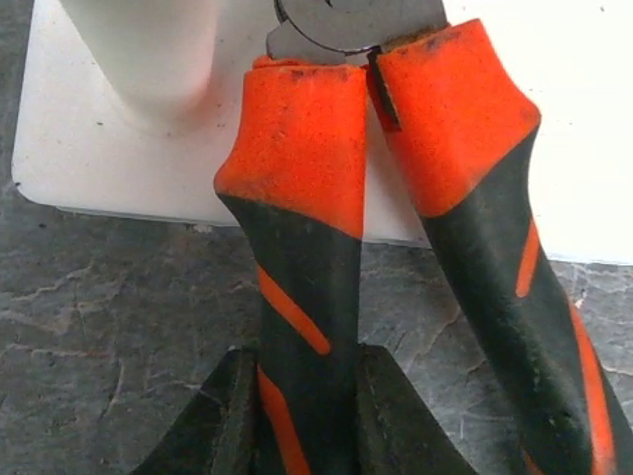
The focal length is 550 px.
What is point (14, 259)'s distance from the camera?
92 mm

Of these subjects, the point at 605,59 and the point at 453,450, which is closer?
the point at 453,450

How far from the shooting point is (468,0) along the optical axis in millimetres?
104

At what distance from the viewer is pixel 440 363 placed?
0.349 feet

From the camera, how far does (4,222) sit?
0.091 meters

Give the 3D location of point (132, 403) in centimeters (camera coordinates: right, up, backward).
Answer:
(-3.2, -2.9, -9.5)

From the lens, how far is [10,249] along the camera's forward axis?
0.092 metres

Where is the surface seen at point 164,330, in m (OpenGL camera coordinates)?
(-0.027, -0.016, -0.096)

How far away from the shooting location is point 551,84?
0.349ft

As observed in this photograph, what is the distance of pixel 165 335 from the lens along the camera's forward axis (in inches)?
3.80

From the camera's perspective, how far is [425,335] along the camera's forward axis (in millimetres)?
106

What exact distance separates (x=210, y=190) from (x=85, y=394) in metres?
0.041

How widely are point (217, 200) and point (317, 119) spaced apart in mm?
31

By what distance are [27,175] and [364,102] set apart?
0.192 ft

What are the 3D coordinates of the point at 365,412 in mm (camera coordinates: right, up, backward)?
(7, -24, -78)

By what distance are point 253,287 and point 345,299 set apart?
1.07 inches

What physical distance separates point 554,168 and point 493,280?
4.2 cm

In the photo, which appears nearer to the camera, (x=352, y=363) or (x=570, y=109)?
(x=352, y=363)

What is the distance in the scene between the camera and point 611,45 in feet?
0.355
